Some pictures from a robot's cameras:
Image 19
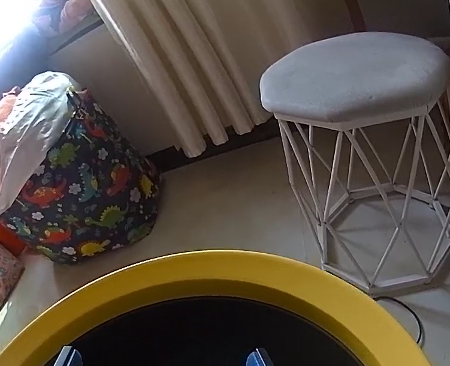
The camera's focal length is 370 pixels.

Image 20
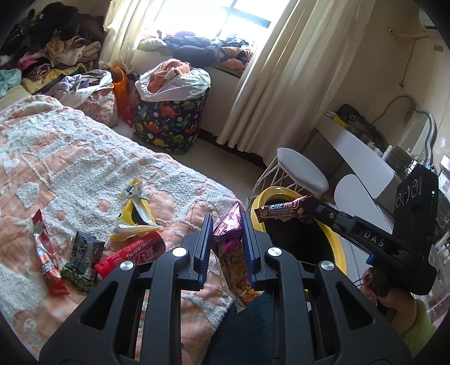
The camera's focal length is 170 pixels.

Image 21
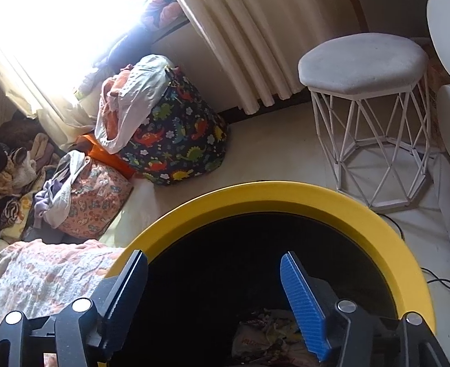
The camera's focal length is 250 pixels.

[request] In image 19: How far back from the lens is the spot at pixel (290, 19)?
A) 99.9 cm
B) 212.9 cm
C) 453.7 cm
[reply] A
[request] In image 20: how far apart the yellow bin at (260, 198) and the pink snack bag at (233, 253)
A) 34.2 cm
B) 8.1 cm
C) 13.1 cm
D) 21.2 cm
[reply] D
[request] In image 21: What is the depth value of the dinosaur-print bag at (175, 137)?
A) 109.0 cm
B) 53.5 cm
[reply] A
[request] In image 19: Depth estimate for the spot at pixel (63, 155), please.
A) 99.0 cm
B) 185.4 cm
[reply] A
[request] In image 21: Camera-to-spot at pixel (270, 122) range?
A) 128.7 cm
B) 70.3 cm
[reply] A
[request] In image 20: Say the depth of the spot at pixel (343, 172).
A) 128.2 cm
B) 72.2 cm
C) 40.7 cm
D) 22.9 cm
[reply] A
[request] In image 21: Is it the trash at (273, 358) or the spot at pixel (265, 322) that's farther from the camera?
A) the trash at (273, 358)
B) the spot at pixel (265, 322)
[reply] B
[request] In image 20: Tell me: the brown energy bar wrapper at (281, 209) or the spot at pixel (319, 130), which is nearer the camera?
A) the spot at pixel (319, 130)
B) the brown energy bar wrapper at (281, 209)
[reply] B
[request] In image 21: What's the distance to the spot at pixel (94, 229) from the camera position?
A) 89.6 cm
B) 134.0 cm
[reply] B
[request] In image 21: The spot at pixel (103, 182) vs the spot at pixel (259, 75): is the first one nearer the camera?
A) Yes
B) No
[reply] B
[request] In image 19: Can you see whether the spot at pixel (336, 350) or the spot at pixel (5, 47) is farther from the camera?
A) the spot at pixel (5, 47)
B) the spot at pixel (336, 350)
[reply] A
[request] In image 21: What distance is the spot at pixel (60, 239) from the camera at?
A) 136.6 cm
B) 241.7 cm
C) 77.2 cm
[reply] A
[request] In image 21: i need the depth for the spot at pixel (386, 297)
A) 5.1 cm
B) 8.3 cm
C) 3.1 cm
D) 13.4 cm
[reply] D
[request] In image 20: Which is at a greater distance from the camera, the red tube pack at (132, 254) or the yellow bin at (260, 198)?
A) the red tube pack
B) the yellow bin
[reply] B
